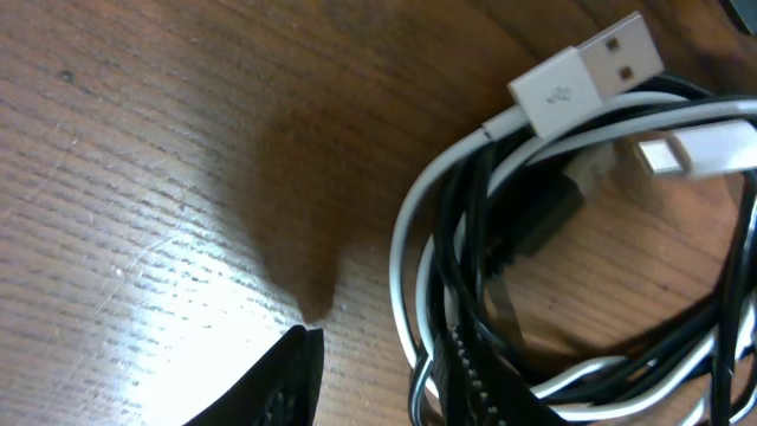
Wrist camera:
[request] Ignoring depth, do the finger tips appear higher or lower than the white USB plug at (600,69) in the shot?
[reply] lower
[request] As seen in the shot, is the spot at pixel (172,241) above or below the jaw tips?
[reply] above
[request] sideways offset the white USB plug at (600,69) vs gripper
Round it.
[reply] right 2 in
